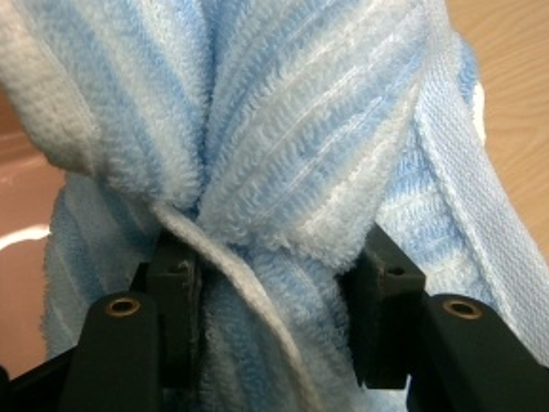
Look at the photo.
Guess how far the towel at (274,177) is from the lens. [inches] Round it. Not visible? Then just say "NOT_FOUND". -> 3in
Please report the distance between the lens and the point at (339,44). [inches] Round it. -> 3in
